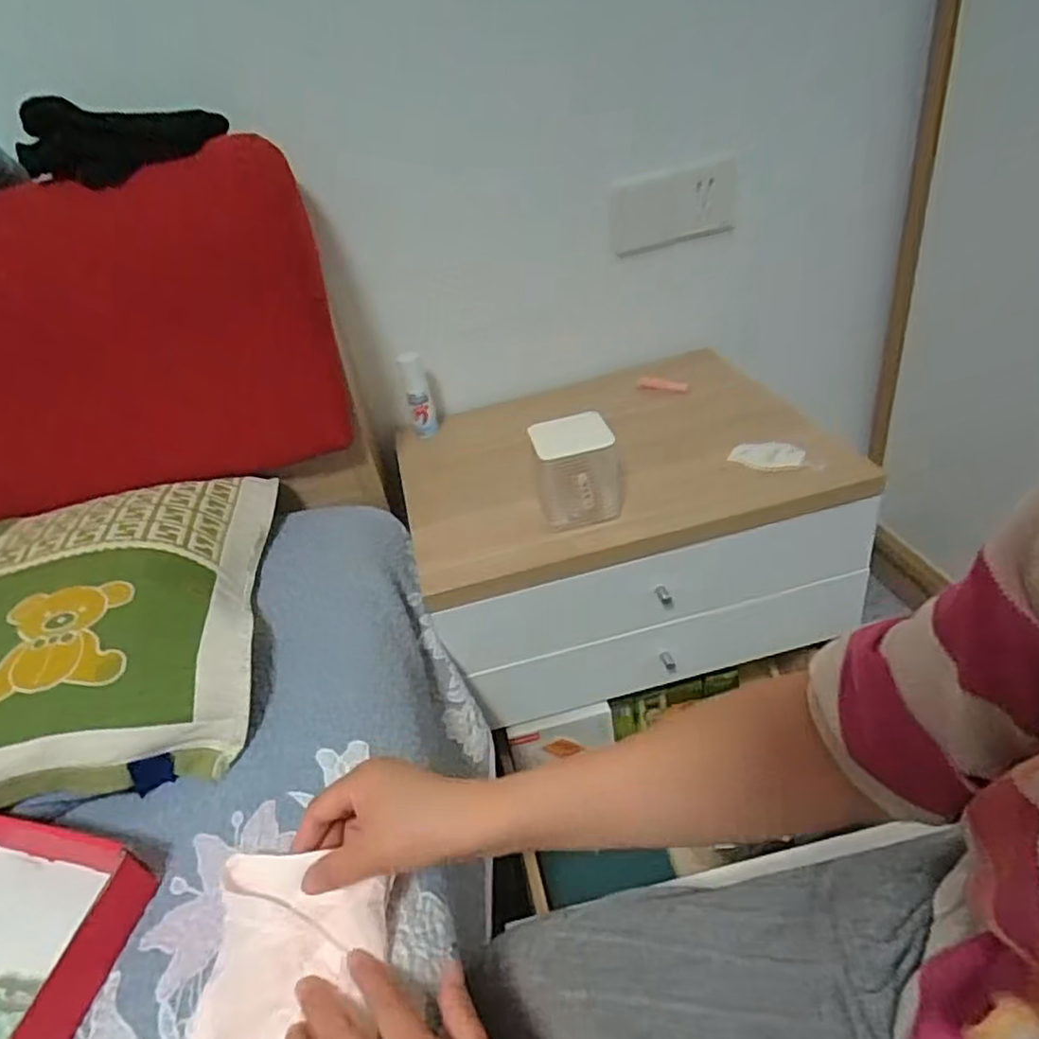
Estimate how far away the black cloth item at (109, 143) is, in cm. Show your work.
Edges: (19, 113), (228, 132)
Physical span ≈ 21.1 cm
Span in pixels = √((228 − 19)² + (132 − 113)²) = 210 px
Focal length ≈ 670 px
Depth = focal length × physical span / span in pixels = 670 × 21.1 / 210 = 67.3 cm
